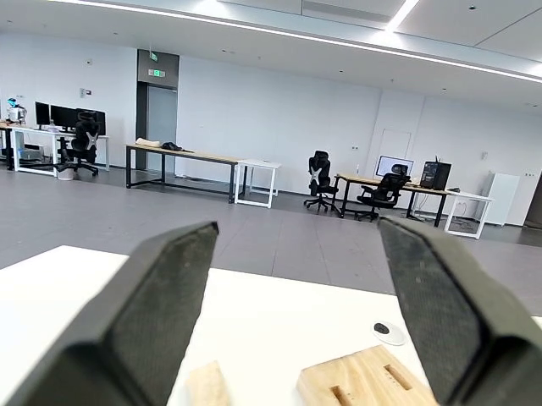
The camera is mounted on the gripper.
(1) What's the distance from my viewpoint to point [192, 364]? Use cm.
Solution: Estimated at 32.1 centimetres.
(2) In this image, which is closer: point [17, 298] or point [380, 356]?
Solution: Point [380, 356] is nearer.
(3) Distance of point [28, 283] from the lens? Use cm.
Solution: It's roughly 42.2 centimetres from the lens.
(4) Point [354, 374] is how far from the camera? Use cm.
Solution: The camera is 29.9 centimetres from point [354, 374].
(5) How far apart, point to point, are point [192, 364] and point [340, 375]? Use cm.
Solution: About 18.0 centimetres apart.
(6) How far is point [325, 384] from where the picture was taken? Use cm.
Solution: Looks like 28.4 centimetres.
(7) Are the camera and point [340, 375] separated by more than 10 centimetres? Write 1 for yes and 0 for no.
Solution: 1
